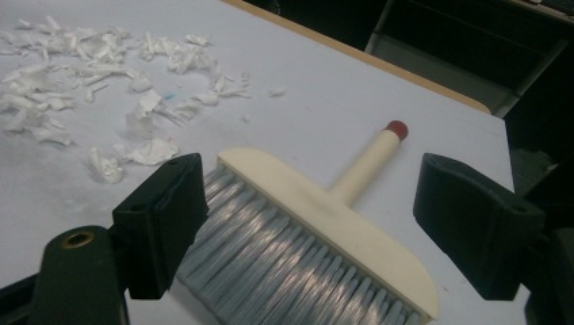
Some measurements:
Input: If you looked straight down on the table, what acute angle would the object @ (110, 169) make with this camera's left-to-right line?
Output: 37°
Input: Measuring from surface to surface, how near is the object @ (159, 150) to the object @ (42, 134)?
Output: 3 cm
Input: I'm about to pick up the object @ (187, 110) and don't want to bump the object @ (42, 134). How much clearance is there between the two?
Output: 8 cm
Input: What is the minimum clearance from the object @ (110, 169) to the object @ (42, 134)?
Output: 2 cm
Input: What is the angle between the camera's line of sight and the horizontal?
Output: 43°
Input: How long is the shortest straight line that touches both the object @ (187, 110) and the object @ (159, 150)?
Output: 4 cm
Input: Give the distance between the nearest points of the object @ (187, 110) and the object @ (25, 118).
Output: 10 cm
